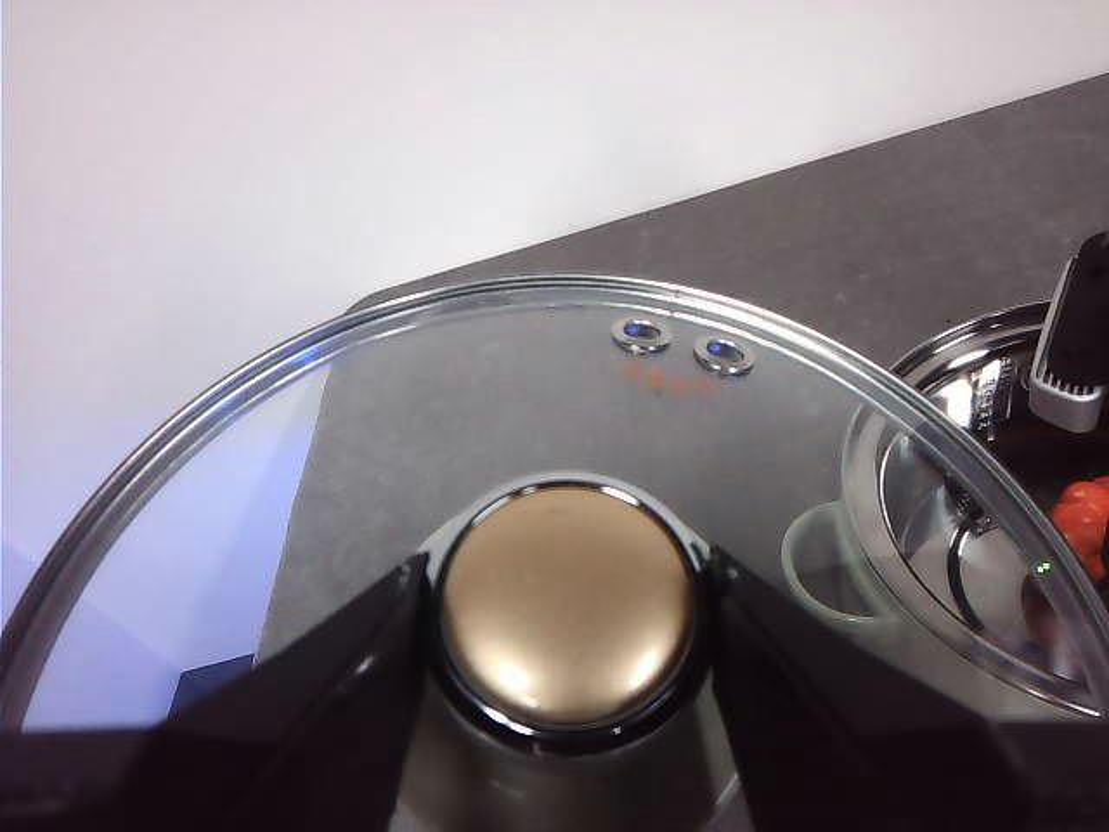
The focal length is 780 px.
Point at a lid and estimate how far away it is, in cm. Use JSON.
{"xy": [687, 415], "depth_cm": 59.8}
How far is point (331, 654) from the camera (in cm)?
9.4
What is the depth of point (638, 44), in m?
0.74
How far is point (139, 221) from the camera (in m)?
0.82
